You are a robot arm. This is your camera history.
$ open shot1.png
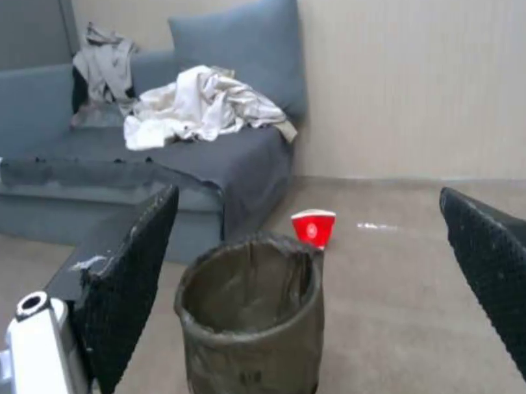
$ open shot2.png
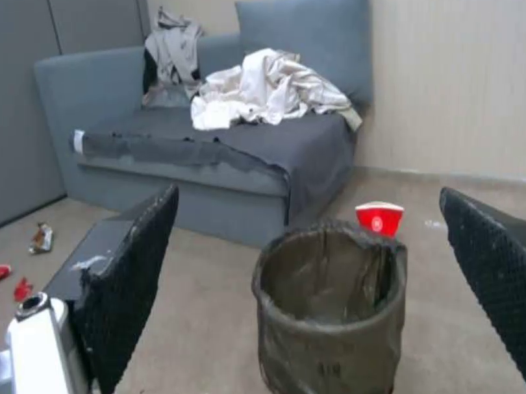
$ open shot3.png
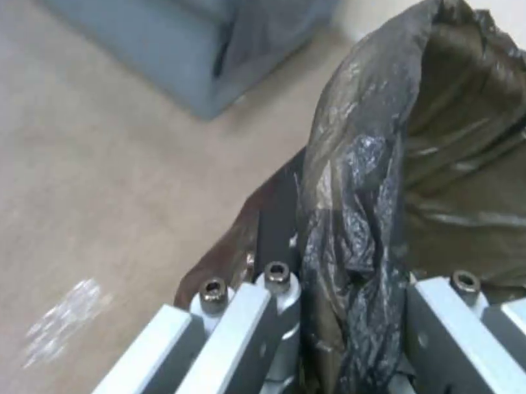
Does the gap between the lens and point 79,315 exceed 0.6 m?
No.
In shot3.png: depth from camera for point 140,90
The camera is 0.64 m from point 140,90.
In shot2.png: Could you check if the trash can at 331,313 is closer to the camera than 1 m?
Yes.
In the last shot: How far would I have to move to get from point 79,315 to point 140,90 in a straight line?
The distance is about 0.38 m.
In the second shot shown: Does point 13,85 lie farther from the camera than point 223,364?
Yes.
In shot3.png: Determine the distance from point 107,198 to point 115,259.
0.09 m
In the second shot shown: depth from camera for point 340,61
I'd estimate 1.39 m.
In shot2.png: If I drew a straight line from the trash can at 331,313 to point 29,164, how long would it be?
Around 1.70 m, point to point.
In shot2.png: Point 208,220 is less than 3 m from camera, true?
Yes.
